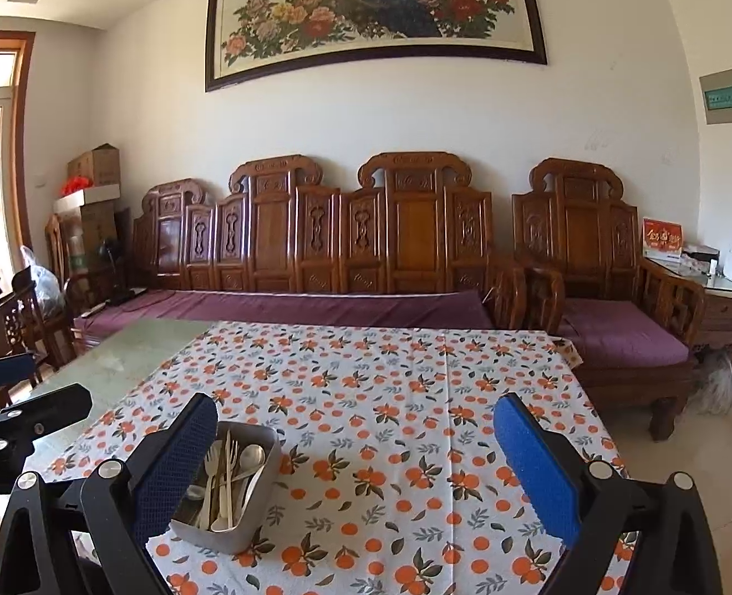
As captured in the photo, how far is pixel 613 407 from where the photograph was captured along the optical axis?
90.2 centimetres

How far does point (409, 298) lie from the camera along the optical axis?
1486mm

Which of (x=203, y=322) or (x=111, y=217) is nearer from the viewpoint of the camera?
(x=203, y=322)

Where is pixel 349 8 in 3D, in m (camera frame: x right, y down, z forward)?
(-0.072, -1.479, 1.281)

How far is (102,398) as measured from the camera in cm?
60.5

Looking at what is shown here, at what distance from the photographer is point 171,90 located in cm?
158.6

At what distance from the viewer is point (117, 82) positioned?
1.60 metres

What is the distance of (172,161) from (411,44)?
151.8 cm

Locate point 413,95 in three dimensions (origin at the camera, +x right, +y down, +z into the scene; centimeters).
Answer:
(23.5, -96.4, 141.9)

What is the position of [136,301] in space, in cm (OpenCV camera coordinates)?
(-128.9, 2.0, 160.7)

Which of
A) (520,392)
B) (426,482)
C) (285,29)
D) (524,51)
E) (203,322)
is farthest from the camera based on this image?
(285,29)

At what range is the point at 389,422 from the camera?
577 millimetres

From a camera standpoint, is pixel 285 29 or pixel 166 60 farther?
pixel 166 60

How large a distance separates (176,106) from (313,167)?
1050 mm

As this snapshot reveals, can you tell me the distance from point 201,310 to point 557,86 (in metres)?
2.04

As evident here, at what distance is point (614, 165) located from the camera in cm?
130.0

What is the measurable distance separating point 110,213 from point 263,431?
6.901 feet

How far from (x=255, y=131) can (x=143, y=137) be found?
895 mm

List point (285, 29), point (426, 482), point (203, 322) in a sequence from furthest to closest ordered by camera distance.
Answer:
point (285, 29)
point (203, 322)
point (426, 482)

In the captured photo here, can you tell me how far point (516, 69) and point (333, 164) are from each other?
1.05m

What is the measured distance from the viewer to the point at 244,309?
1449 millimetres

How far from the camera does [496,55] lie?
1.25m

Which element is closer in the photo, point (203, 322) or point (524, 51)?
point (203, 322)
